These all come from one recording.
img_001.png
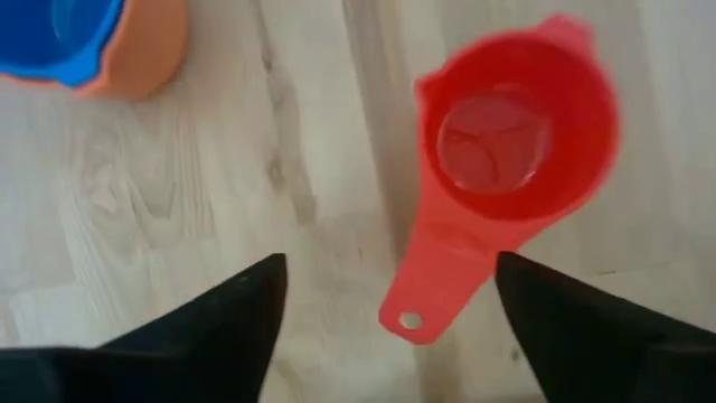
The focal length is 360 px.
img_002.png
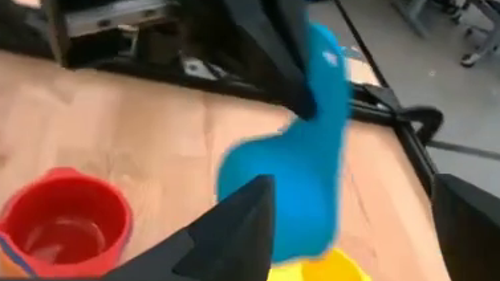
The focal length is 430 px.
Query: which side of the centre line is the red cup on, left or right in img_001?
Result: Right.
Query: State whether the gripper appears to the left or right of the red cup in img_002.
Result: Right.
